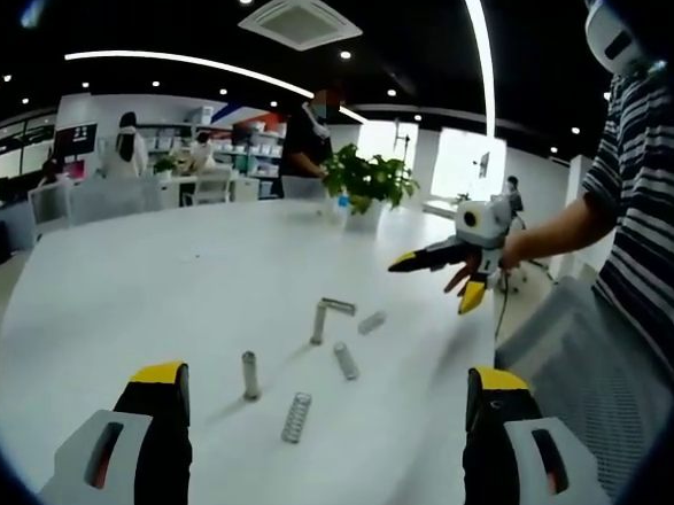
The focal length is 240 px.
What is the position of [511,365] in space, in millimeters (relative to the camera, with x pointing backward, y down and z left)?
(-267, 169, -264)

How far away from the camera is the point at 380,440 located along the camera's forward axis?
0.168 m

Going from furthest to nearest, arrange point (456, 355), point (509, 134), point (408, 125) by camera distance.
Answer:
point (408, 125), point (509, 134), point (456, 355)

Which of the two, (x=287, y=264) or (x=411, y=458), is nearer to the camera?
(x=411, y=458)

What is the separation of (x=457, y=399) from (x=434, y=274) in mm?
403

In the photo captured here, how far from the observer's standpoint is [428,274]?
0.580 meters

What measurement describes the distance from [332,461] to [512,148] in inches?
211.07

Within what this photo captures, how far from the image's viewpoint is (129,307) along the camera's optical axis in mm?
262

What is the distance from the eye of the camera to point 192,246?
536 millimetres

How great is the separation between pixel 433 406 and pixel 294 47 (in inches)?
134.49

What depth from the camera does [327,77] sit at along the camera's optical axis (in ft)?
11.918

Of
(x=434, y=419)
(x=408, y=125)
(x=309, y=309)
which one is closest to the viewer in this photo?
(x=434, y=419)

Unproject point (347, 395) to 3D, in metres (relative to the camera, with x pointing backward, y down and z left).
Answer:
(-0.219, 0.146, -0.011)

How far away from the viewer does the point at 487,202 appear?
29.9cm

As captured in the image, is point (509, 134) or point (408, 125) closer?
point (509, 134)

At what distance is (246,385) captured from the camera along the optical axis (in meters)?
0.187

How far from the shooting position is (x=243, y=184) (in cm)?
303.3

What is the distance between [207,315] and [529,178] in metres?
5.248

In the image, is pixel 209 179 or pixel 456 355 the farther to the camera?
pixel 209 179

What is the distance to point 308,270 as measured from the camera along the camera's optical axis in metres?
0.506

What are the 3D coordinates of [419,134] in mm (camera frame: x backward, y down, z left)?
(-4693, -2590, -1822)

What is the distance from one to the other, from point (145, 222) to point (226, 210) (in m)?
0.376

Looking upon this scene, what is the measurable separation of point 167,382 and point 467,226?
14.91 inches
